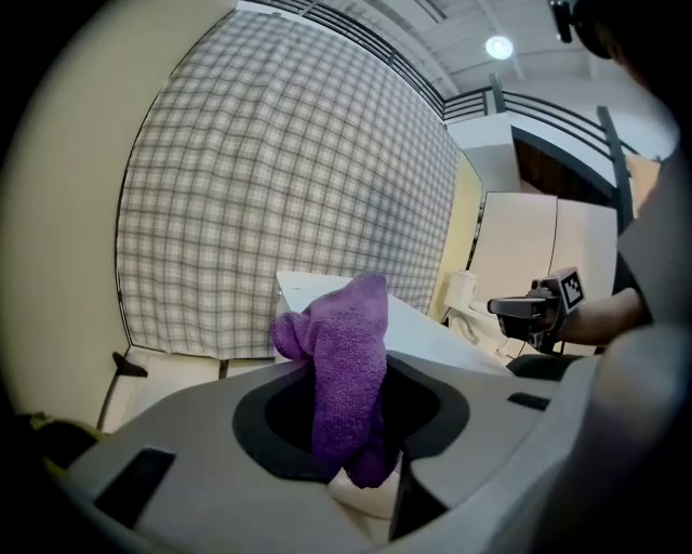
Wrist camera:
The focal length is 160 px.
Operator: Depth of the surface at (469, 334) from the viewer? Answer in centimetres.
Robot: The depth is 118.8 cm.
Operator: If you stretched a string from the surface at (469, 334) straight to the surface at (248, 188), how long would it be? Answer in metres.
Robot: I get 1.795 m.
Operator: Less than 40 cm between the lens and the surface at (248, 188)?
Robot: no
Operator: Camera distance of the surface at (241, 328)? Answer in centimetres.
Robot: That's 59.8 cm.
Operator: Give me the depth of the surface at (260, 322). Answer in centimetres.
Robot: About 63.4 cm from the camera.
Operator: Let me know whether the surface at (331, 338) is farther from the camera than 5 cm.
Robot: yes
